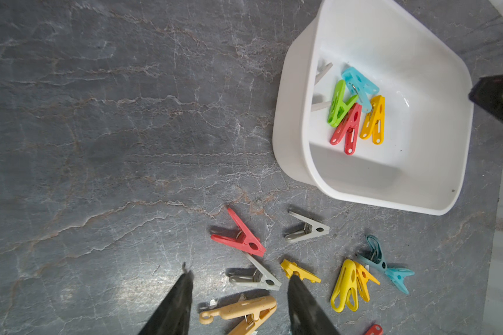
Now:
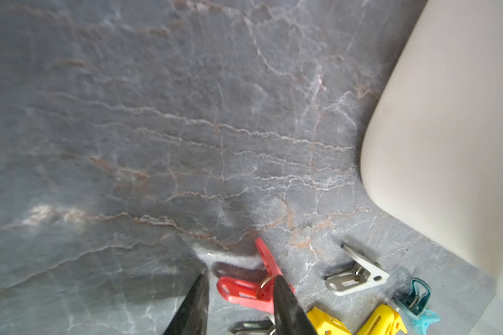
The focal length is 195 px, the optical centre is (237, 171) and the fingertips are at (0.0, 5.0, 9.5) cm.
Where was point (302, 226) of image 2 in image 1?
[255, 200]
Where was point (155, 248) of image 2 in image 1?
[175, 218]
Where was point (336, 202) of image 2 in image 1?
[273, 184]
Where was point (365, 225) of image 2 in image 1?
[301, 196]
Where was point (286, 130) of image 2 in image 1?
[228, 150]
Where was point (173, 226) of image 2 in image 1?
[182, 205]
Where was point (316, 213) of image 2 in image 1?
[261, 191]
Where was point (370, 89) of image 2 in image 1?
[269, 122]
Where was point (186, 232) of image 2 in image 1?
[189, 208]
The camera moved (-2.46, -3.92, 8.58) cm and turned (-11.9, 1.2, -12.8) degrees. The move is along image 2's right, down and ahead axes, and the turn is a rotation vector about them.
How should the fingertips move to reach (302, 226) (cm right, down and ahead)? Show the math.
In image 1: (255, 200)
Lens distortion: small
With the camera's turn undone = (255, 200) rotated by (11.9, -1.2, 12.8) degrees = (248, 162)
Disparity in y = 162 − 226 = -64 px
Pixels from centre = 162 − 171 = -9 px
Depth = (focal length × move down − pixels from centre × move ahead) / disparity = (195 × (-3.92) − (-9) × 8.58) / (-64) = (-764.4 − (-77.22)) / (-64) = -687.18 / (-64) = 10.7 cm
Right of the camera ≈ 3.6 cm
Down from the camera ≈ 2.8 cm
From the fingertips = (right, down, depth) − fingertips = (3.6, 2.8, 10.7) − (0.0, 5.0, 9.5) = (3.6, -2.2, 1.2) cm
Would the fingertips close on that exact spot? no
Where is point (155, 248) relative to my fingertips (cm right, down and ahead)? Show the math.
In image 1: (175, 218)
Lens distortion: small
With the camera's turn undone = (175, 218) rotated by (11.9, -1.2, 12.8) degrees = (167, 162)
Disparity in y = 162 − 248 = -86 px
Pixels from centre = 162 − 171 = -9 px
Depth = (focal length × move down − pixels from centre × move ahead) / disparity = (195 × (-3.92) − (-9) × 8.58) / (-86) = (-764.4 − (-77.22)) / (-86) = -687.18 / (-86) = 8.0 cm
Right of the camera ≈ -3.4 cm
Down from the camera ≈ 3.0 cm
From the fingertips = (right, down, depth) − fingertips = (-3.4, 3.0, 8.0) − (0.0, 5.0, 9.5) = (-3.4, -2.0, -1.5) cm
Would the fingertips close on that exact spot? no
